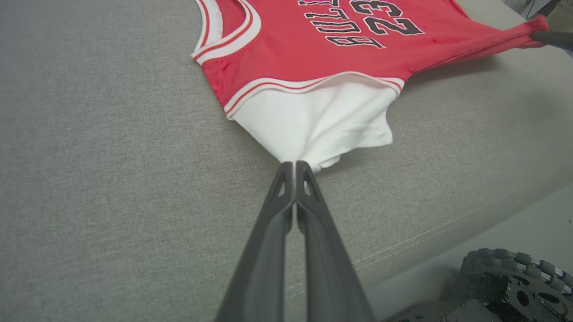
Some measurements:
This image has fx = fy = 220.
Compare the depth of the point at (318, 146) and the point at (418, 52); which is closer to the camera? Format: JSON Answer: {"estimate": "point at (318, 146)"}
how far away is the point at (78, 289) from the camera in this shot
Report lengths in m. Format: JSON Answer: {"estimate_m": 0.132}
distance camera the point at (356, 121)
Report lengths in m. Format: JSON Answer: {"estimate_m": 0.161}
